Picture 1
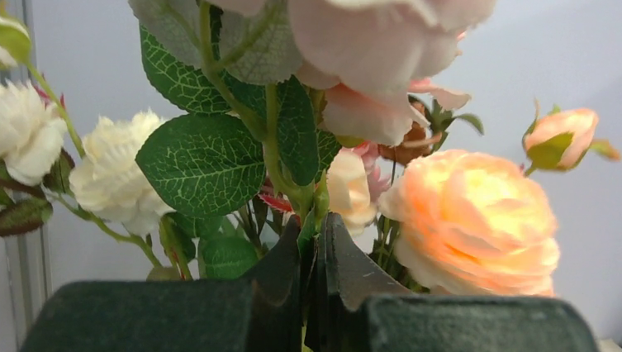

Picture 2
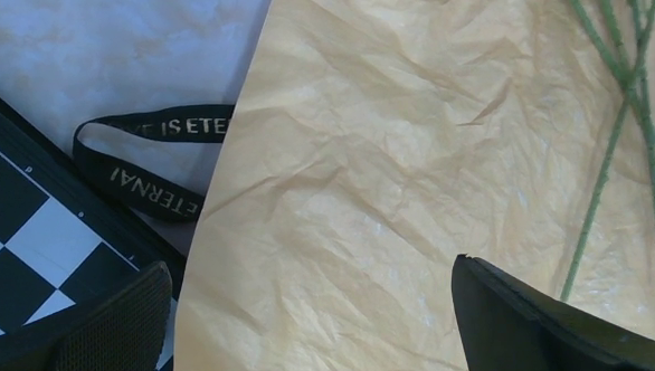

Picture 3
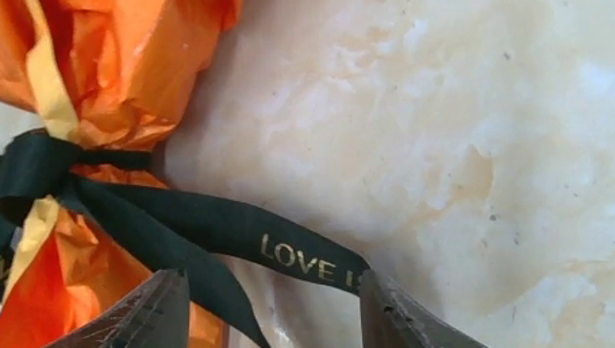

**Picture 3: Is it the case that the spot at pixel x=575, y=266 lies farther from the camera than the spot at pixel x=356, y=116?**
no

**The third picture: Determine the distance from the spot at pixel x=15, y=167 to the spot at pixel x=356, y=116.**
~14 cm

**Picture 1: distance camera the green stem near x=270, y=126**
~10 cm

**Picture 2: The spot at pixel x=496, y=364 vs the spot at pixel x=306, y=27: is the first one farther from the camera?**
no

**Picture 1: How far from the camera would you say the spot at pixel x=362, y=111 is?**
~9 cm

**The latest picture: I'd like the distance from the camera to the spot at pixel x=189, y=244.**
~23 cm

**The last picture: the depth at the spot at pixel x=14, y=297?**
~24 cm

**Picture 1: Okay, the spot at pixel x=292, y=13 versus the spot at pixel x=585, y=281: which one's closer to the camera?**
the spot at pixel x=292, y=13

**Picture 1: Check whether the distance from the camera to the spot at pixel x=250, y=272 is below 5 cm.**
no

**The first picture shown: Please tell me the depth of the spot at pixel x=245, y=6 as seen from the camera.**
~7 cm

